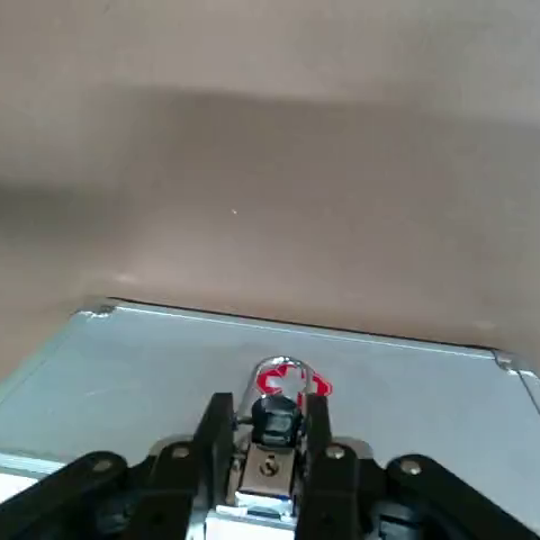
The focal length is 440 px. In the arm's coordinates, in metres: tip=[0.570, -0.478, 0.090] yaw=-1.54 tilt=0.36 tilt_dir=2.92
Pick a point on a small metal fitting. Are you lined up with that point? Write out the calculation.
Small metal fitting: pixel (270, 471)
Going straight down, the gripper lands at: (271, 417)
Gap right in the image ≈ 0.004 m
Gap up in the image ≈ 0.000 m
Image right, in the arm's axes = (cos(yaw), sin(yaw)) = (cos(-1.54), sin(-1.54)) = (0.031, -1.000)
Image up, in the arm's axes = (-sin(yaw), cos(yaw)) = (1.000, 0.031)
Move = gap right * image right + gap up * image up = 0.004 * (0.031, -1.000) + 0.000 * (1.000, 0.031) = (0.000, -0.004) m
Goal = tip + move = (0.570, -0.478) + (0.000, -0.004) = (0.570, -0.482) m
Length of the move = sqrt(0.000^2 + (-0.004)^2) = 0.004 m
Lined up (within 0.02 m)? 0.004 < 0.02, so yes
